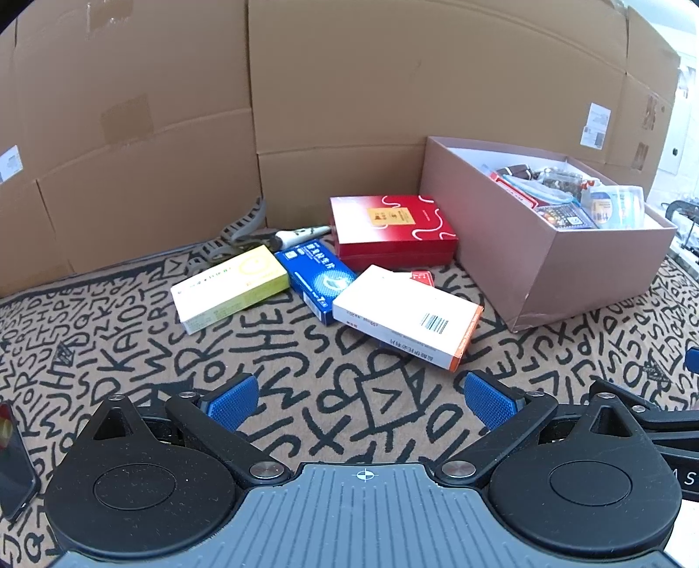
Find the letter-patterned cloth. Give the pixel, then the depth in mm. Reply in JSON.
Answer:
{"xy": [331, 349], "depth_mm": 281}

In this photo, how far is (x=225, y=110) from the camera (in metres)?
0.32

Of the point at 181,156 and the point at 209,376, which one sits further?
the point at 181,156

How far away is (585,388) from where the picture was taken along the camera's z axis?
243 mm

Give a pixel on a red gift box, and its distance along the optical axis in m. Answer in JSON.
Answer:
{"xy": [393, 230], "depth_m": 0.361}

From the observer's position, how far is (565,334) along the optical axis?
296 millimetres

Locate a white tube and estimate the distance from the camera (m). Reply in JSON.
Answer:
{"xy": [302, 233], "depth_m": 0.393}

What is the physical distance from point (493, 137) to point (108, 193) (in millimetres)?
559

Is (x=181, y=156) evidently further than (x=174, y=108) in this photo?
Yes

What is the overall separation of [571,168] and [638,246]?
0.27 meters

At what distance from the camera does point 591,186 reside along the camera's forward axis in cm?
36.4

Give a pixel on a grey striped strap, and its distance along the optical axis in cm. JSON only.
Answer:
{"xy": [245, 227], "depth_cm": 34.9}

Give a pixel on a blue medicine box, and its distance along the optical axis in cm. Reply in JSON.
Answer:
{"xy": [318, 277], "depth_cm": 32.7}

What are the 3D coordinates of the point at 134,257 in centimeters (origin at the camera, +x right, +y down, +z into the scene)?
(-33.6, -5.9, 39.5)

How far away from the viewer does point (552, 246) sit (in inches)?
9.04

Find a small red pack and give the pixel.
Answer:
(420, 276)

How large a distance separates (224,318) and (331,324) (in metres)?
0.11

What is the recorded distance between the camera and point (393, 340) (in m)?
0.26

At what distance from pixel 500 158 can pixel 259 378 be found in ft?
1.48

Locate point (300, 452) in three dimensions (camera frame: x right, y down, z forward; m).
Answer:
(-0.043, 0.107, 0.205)

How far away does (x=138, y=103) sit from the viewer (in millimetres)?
271

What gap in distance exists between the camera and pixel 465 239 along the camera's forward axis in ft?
1.18

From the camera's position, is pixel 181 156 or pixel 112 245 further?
pixel 112 245
